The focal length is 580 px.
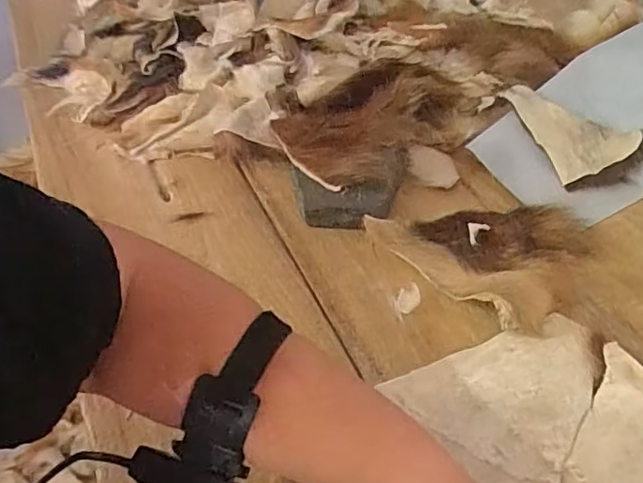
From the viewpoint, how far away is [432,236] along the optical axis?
0.585 metres

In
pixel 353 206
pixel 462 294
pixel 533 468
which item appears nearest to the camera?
pixel 533 468

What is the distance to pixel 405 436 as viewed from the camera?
0.306m

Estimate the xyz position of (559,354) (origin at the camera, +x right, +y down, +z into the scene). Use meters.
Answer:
(0.200, 0.095, 0.477)

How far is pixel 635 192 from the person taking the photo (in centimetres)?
60.0

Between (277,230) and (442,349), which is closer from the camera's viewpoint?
(442,349)

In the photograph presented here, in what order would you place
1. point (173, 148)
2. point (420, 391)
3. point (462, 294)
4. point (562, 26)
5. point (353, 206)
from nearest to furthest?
point (420, 391) → point (462, 294) → point (353, 206) → point (173, 148) → point (562, 26)

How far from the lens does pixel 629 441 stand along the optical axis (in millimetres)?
426

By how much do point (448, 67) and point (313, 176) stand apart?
0.926 ft

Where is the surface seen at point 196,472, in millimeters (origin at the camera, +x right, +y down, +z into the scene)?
(-69, 128, 345)

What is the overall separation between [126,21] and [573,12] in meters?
0.694

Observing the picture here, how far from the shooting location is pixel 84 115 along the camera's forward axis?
74.3 centimetres

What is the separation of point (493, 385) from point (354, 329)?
132 mm

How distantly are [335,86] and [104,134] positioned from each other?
0.949 ft

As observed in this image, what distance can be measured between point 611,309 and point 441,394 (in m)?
0.186

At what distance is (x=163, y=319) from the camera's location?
0.329 m

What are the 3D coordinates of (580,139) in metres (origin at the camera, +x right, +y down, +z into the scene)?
(0.301, -0.118, 0.635)

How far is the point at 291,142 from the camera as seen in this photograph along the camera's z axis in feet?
2.182

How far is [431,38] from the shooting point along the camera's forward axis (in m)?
0.765

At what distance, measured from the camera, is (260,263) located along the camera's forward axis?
0.577m

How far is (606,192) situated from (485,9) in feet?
1.403

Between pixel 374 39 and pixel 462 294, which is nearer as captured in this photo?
pixel 462 294

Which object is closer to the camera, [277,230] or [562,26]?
[277,230]
